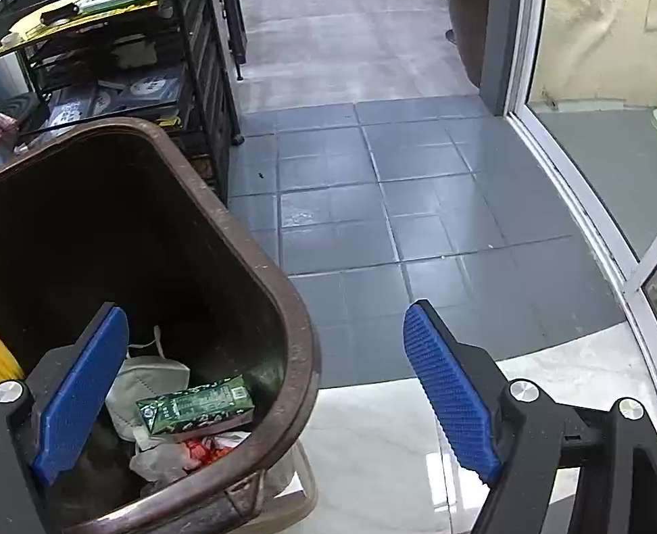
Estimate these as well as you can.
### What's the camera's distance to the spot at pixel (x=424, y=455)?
28 inches

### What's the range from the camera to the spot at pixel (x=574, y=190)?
43 inches

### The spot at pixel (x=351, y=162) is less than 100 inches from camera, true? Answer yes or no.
yes

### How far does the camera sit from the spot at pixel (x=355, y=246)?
42 inches

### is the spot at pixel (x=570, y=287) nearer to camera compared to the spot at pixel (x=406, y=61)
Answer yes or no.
yes

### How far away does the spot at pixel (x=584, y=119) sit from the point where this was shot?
49 inches

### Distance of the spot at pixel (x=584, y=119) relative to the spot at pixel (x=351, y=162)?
35 inches

